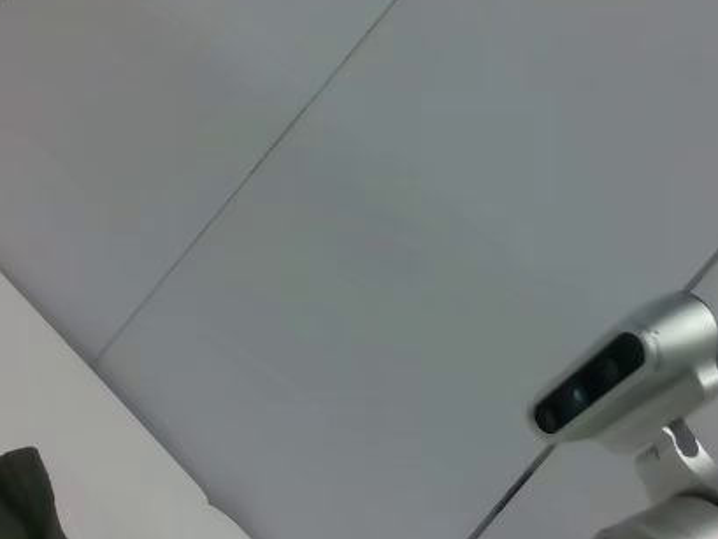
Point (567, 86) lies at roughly 0.945m from the camera.
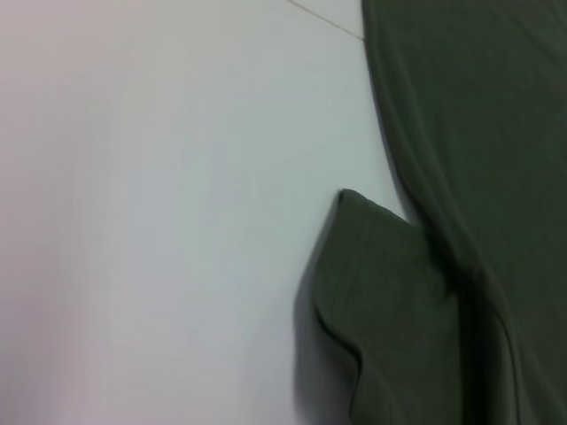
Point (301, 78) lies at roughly 0.294m from the camera.
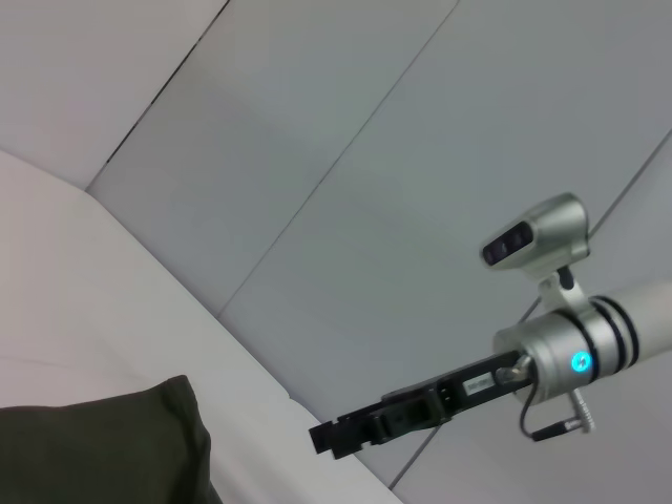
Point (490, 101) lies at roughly 0.945m from the camera.
